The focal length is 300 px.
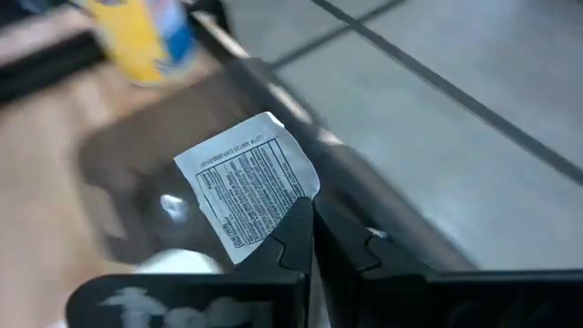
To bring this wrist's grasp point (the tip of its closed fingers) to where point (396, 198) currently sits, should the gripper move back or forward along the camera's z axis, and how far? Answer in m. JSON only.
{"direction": "forward", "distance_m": 0.162}

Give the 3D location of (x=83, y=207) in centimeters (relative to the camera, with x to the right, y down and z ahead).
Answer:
(-22.7, 4.7, 32.4)

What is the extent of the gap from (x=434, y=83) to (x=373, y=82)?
0.32m

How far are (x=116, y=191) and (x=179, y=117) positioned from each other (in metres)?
0.12

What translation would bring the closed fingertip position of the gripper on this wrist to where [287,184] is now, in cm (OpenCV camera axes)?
(-1.2, -1.1, 0.1)

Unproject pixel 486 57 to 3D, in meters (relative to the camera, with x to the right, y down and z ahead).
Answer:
(1.078, -0.586, 1.622)

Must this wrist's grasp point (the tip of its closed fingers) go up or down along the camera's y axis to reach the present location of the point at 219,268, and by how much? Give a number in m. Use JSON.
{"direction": "down", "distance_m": 0.075}

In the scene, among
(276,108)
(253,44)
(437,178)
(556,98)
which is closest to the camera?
(276,108)

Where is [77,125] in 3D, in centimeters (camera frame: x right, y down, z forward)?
(-27.8, -5.2, 38.6)

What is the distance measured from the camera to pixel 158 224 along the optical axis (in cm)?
31.0

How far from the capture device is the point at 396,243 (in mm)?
279

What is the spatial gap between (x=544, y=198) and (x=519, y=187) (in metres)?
0.09

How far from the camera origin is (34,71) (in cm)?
42.1

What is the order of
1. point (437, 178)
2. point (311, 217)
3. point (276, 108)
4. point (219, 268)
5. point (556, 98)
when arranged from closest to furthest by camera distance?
point (311, 217), point (219, 268), point (276, 108), point (437, 178), point (556, 98)

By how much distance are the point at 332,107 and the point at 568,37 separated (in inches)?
56.02

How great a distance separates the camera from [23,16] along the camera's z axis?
1.655ft

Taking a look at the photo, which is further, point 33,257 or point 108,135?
point 108,135

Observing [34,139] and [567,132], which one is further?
[567,132]

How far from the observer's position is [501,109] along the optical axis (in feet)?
4.73

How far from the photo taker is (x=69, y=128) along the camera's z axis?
0.38 metres

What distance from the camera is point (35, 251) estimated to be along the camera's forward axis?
0.30 meters

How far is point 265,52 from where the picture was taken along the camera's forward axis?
178.0 centimetres

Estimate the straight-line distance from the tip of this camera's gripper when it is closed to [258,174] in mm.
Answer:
27

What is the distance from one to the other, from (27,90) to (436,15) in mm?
2085

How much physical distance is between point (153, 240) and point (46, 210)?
0.14 metres

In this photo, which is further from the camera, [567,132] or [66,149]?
[567,132]

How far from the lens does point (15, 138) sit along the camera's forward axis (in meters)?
0.38
